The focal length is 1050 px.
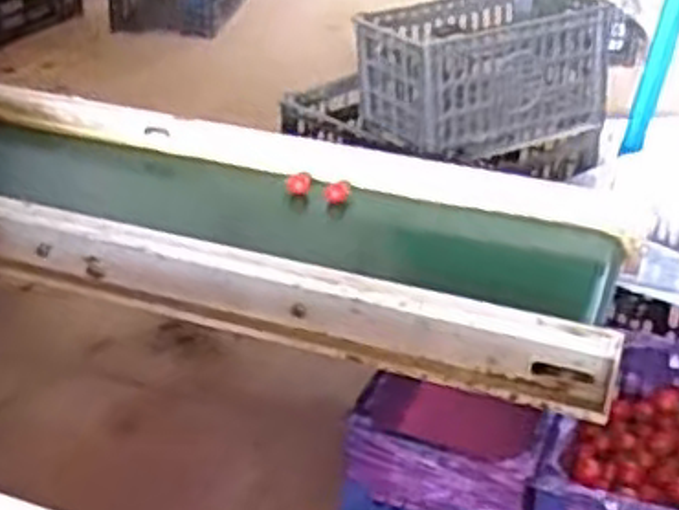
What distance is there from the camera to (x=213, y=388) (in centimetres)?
168.6

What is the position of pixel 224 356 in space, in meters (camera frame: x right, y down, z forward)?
(-0.196, 0.174, 1.787)

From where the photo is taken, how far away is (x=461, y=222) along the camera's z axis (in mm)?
1508

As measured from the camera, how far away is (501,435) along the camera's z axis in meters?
1.412

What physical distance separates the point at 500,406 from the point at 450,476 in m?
0.146

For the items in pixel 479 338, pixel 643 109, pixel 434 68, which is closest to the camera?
pixel 479 338

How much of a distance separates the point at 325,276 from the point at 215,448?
0.462 meters

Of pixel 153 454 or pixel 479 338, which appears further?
pixel 153 454

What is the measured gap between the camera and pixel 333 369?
1.754m

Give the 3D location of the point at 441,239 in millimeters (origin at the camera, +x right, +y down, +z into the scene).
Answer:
(147, -23, 1520)

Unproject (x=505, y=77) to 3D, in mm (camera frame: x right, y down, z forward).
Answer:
(271, -290, 1718)

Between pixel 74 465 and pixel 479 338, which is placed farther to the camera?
pixel 74 465

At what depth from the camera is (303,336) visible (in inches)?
53.40

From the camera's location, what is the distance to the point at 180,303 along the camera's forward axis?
143.3 cm

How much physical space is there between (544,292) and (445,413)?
225 millimetres

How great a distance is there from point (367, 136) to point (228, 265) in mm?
642

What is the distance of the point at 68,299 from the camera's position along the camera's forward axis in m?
1.957

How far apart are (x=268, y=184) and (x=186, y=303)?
0.904 feet

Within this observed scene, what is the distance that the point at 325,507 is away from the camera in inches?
58.69

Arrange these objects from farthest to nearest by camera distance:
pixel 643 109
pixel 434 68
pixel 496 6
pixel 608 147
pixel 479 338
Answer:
pixel 608 147 → pixel 643 109 → pixel 496 6 → pixel 434 68 → pixel 479 338

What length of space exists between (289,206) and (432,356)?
1.322 feet

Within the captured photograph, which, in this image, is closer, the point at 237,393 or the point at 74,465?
the point at 74,465

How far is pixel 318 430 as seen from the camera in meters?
1.617
